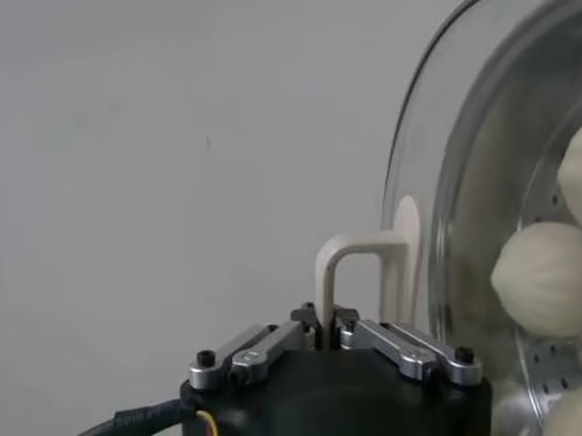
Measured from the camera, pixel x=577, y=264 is 22.0 cm away.
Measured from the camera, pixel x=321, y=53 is 49.5 cm away.
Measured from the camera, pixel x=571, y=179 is 18.2 cm away.
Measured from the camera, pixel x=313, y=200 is 50.9 cm away.
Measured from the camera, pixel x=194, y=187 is 51.8 cm away.
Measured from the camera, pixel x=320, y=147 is 50.4 cm away.
